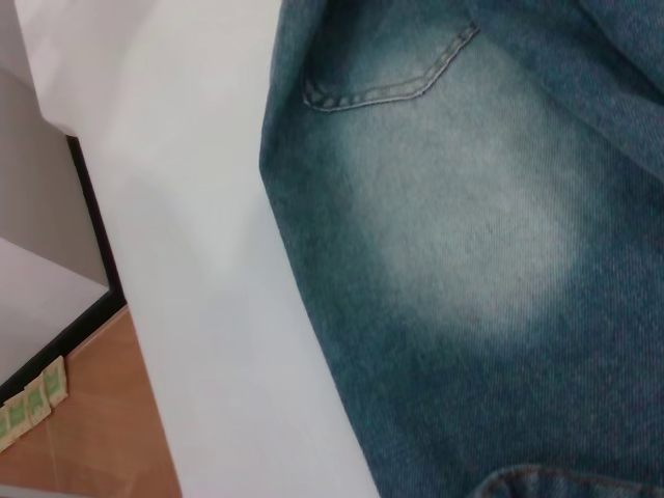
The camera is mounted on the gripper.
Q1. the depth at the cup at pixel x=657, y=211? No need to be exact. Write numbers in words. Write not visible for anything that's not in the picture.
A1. not visible

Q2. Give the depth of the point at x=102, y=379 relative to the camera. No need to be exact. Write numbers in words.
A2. One hundred thirty-eight centimetres.

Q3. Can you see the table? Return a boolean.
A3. True

